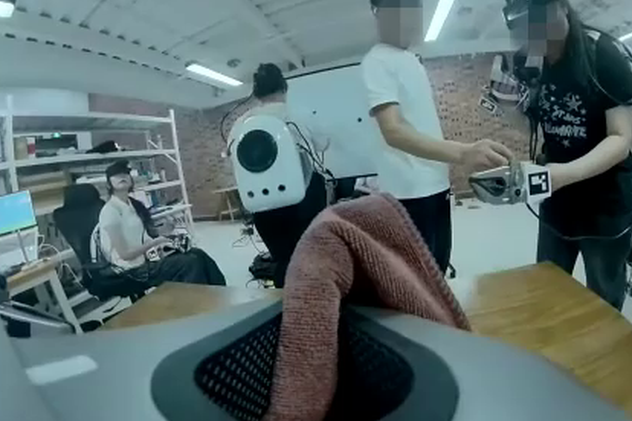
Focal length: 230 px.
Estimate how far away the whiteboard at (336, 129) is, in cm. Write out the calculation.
Real size ≈ 89.5 cm
Edges: (319, 70), (350, 176)
Size in pixels = √((350 - 319)² + (176 - 70)²) = 110 px
Distance from the camera = focal length × real size / size in pixels = 230 × 89.5 / 110 = 187.1 cm
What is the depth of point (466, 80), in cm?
330.5
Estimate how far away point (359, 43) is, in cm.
365.0
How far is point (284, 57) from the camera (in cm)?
383.1
